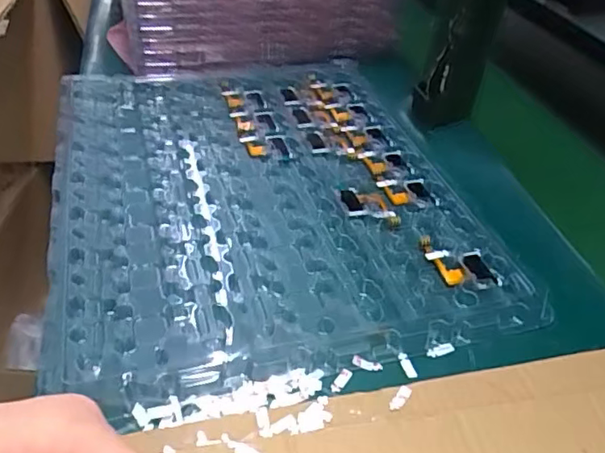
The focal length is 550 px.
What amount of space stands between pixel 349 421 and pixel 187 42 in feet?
1.444

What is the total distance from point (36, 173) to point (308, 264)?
1.896ft

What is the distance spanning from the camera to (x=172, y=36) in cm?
57.1

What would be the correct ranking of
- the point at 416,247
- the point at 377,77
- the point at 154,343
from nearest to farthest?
the point at 154,343
the point at 416,247
the point at 377,77

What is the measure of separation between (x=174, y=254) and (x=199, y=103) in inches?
8.59

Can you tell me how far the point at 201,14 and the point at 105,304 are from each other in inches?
13.94

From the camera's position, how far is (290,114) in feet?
1.732

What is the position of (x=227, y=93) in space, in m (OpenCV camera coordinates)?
(-0.076, -0.134, 0.558)

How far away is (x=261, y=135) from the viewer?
1.646ft

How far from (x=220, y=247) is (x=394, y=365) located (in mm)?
140

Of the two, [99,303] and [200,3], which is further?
[200,3]

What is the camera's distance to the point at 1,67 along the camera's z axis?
675 millimetres

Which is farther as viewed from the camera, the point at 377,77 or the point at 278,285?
the point at 377,77

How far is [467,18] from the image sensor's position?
458 mm

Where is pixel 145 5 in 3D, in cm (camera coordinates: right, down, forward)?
(-15.6, -22.0, 55.0)

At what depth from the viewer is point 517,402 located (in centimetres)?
29.7

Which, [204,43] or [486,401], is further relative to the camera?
[204,43]

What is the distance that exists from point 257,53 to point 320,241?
30.0 centimetres

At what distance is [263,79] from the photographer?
22.95 inches

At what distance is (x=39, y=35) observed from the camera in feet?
2.156

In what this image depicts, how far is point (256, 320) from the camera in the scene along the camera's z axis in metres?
0.334

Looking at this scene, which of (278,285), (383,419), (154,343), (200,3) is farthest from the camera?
(200,3)

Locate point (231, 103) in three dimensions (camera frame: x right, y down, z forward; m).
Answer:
(-0.070, -0.121, 0.545)
